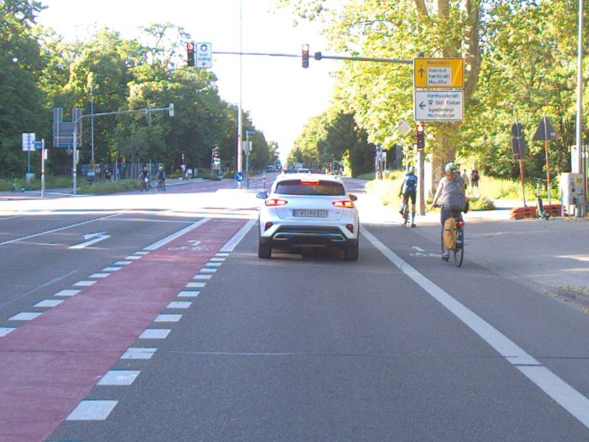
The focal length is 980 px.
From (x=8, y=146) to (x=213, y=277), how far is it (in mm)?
63957

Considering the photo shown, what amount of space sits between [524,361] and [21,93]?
238ft

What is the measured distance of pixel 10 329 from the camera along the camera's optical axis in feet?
31.2

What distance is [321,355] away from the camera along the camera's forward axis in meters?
8.35

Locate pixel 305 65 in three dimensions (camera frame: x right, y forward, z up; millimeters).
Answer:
(404, 34954, 5359)

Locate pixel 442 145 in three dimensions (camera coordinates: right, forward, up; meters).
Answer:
(5.84, 38.35, 2.85)

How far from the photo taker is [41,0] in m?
76.4

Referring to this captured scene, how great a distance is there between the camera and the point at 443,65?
34.8m

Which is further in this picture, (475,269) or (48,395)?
(475,269)

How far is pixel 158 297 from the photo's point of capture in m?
11.9

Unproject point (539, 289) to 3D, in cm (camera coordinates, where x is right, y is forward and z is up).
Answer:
(340, 1356, -91)

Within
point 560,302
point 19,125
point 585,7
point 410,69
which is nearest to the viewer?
point 560,302

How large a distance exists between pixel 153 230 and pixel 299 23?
48.9 feet

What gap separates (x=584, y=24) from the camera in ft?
118

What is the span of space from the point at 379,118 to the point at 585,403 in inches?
1187

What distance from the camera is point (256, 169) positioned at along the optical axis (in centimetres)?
6106

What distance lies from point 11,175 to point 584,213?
2348 inches

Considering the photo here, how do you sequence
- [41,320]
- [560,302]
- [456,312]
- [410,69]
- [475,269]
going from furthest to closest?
[410,69], [475,269], [560,302], [456,312], [41,320]

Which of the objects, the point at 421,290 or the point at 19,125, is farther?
the point at 19,125

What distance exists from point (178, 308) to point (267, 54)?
990 inches

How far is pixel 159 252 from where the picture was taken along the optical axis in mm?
18305

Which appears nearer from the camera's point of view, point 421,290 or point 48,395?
point 48,395

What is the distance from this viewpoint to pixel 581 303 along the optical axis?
1204cm
